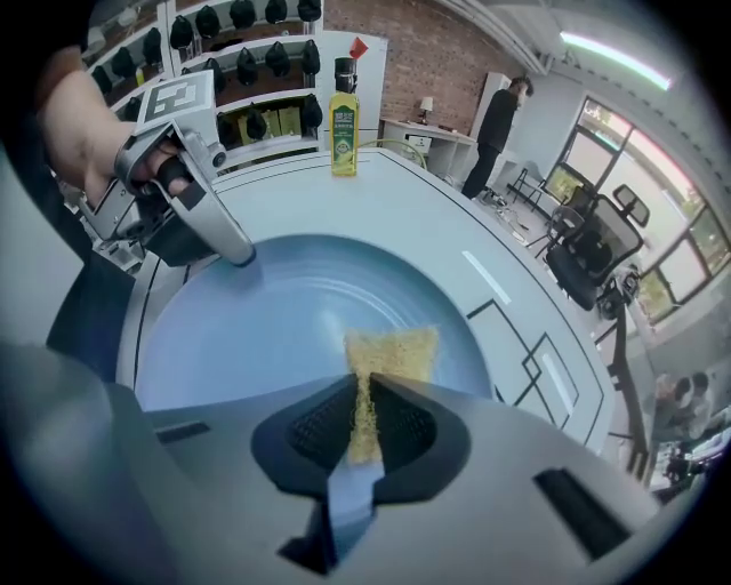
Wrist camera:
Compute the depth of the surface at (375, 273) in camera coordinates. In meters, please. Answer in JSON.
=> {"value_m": 0.148}
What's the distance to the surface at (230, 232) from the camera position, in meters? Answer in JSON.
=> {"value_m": 0.110}
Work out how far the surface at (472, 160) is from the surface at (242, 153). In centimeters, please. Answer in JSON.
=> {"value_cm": 308.5}
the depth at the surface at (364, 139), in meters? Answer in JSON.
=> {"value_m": 1.326}
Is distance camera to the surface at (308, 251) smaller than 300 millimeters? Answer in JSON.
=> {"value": true}
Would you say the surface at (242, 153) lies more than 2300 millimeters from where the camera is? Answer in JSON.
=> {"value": false}
